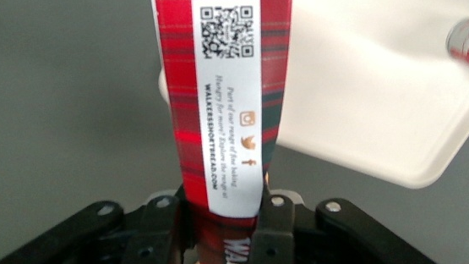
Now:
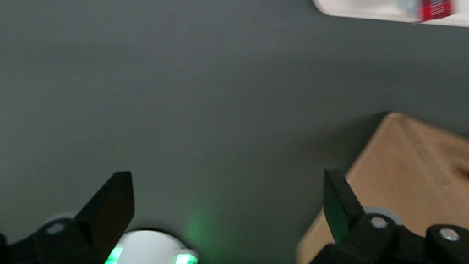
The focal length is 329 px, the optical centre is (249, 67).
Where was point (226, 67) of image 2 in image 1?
[13, 133]
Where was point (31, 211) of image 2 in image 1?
out of view
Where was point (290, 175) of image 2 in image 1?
out of view
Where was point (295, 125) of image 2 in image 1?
hidden
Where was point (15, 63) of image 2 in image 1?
out of view
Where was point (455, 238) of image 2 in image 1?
on the gripper
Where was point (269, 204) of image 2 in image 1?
out of view
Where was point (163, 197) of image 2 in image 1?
out of view
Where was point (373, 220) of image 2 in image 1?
on the gripper
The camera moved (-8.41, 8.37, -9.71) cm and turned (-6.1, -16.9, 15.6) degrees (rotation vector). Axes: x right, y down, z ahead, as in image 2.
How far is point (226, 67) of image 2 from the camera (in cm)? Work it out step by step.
Same point in image 1: (13, 133)
Lens distortion: small
With the camera's turn undone = (13, 133) rotated by (6.1, 16.9, -15.6) degrees = (156, 131)
Shift in x = 156 - 226 = -70 px
Pixels from centre = 156 - 249 = -93 px
Depth = (focal length * move right - pixels from centre * move ahead) / shift = (329 * (-8.41) - (-93) * (-9.71)) / (-70) = (-2766.89 - 903.03) / (-70) = -3669.92 / (-70) = 52.4 cm
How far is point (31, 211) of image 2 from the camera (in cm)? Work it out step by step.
Same point in image 1: out of view, so can't triangulate
Depth by eye ~ 70.2 cm
